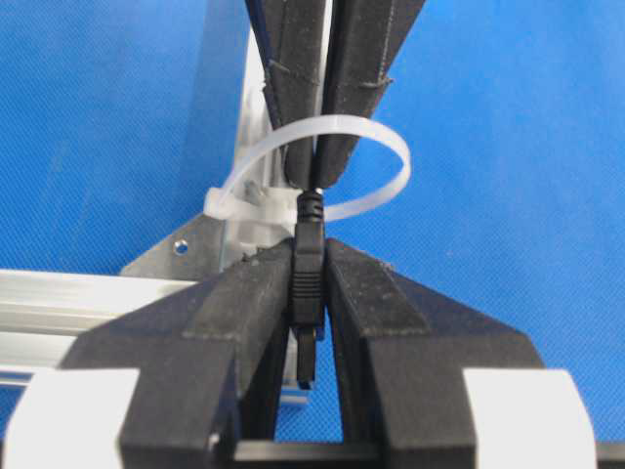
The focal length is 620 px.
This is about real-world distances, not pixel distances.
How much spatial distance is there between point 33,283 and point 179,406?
0.129 meters

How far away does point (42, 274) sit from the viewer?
0.177 meters

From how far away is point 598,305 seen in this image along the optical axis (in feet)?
0.703

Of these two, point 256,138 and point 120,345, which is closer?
point 120,345

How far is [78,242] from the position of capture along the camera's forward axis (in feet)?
0.706

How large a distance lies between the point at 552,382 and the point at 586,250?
0.175m

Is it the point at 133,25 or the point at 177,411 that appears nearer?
the point at 177,411

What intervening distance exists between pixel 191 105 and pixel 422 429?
0.201m

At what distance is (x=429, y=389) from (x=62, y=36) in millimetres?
238

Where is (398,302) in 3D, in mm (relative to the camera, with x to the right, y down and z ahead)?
(14, 11, 92)

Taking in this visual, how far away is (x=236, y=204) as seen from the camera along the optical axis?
0.601 ft

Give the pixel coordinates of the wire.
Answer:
(307, 278)

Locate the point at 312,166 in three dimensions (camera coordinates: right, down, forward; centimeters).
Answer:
(0.3, -1.8, 17.2)

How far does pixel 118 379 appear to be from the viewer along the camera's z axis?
0.067 metres

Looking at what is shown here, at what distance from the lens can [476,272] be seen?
0.217 metres

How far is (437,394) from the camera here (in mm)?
65

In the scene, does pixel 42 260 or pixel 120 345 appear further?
pixel 42 260

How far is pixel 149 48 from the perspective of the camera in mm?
253
